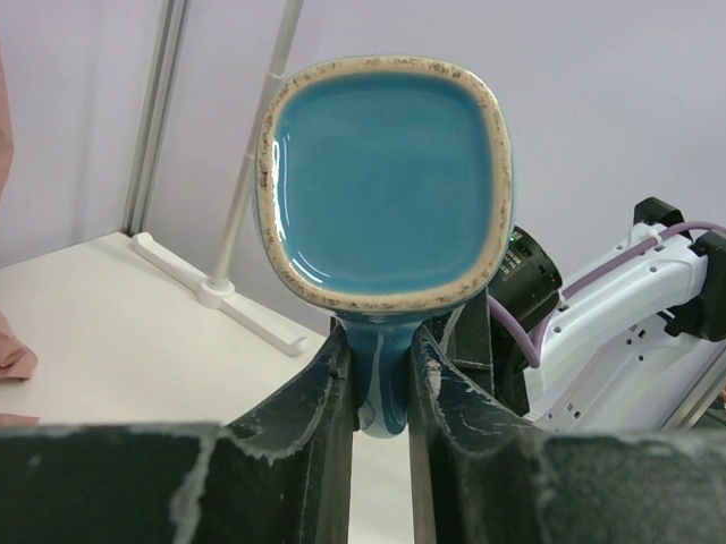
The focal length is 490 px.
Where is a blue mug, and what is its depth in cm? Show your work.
Pixel: (385, 164)
Endpoints: (264, 246), (505, 246)
Apparent span = 505 - 264 = 241 px
Real span ≈ 4.8 cm
Depth = focal length * real span / apparent span = 490 * 4.8 / 241 = 9.8 cm
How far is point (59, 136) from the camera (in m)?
0.698
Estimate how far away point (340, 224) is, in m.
0.100
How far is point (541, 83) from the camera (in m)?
0.689
